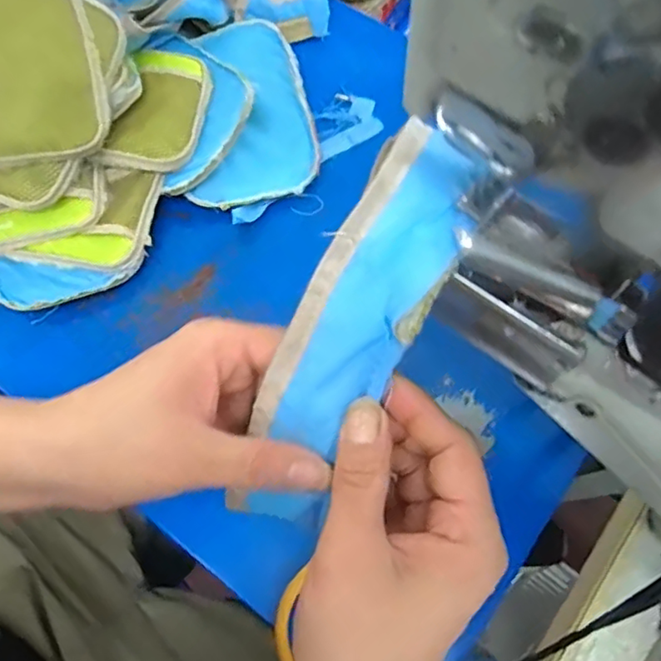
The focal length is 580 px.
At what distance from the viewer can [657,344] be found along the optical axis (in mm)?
170

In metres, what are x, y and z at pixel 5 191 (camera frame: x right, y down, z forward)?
(-0.276, -0.118, 0.493)

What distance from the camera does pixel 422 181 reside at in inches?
10.01

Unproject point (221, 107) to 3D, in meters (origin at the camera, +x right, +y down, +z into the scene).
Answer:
(-0.104, -0.212, 0.552)

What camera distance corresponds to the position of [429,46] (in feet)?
0.547

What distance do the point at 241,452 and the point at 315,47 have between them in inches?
22.08

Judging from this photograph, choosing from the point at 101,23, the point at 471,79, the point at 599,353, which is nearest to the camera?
the point at 471,79

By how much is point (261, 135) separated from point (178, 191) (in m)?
0.099

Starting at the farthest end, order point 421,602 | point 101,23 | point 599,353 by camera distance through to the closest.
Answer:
point 101,23 > point 599,353 > point 421,602

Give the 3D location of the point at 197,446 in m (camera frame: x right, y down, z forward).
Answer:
(-0.055, 0.049, 0.240)

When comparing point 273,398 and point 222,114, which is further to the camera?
point 222,114

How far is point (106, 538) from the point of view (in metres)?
0.510

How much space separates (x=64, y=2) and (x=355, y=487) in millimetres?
486

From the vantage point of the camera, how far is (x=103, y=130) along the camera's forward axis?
1.660 feet

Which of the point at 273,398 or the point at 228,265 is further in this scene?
the point at 228,265

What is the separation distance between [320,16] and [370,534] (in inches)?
23.77

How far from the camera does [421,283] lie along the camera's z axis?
0.244 meters

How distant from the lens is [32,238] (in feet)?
1.694

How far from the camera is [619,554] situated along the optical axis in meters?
0.373

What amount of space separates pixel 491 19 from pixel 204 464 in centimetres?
19.0

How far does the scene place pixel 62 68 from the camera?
487 millimetres

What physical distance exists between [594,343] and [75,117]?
0.445m
